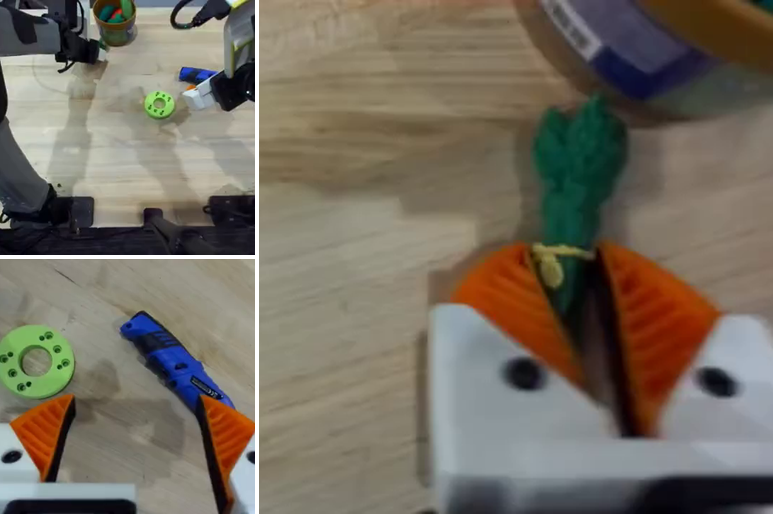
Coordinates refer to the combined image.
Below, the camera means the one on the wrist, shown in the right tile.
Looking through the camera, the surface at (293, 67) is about 19 centimeters away.
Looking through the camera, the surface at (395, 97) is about 20 centimeters away.
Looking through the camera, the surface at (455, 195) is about 20 centimeters away.
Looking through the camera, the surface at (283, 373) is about 19 centimeters away.
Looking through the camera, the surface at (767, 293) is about 22 centimeters away.
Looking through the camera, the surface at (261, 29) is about 19 centimeters away.
